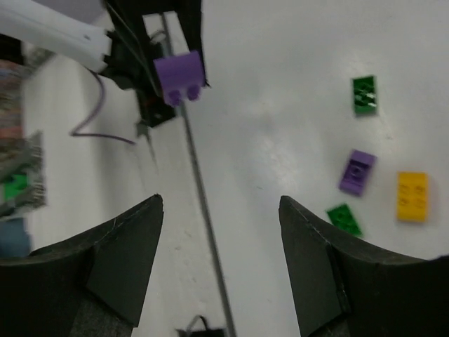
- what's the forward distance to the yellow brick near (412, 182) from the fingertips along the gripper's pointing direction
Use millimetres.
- approx. 121 millimetres
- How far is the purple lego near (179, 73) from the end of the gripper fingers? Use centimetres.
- approx. 10.4 centimetres
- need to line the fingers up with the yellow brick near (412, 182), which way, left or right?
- right
